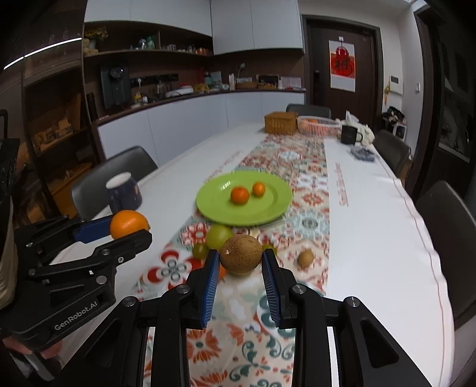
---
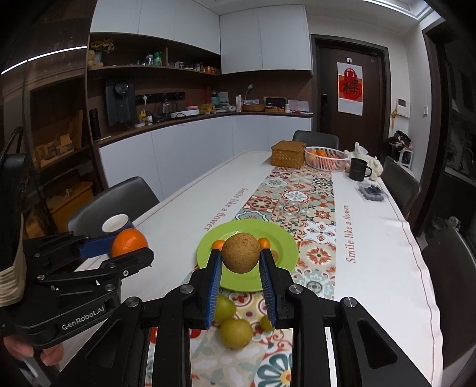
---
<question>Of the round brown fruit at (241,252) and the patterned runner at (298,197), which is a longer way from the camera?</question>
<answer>the patterned runner</answer>
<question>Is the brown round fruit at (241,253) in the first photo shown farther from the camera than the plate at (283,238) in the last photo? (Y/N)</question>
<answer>N</answer>
